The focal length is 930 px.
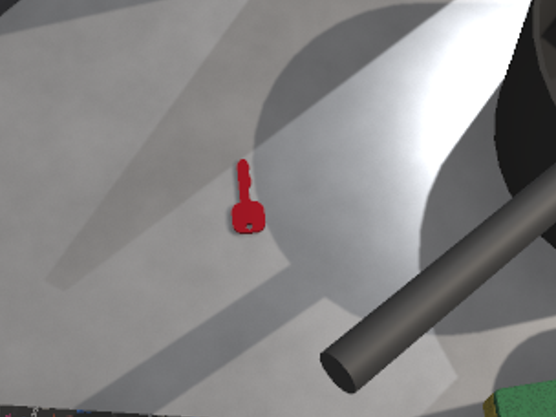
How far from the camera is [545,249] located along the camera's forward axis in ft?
1.76

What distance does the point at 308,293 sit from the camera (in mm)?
531

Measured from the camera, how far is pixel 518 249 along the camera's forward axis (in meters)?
0.41

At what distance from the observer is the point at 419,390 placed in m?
0.51

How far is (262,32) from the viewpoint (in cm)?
59.5
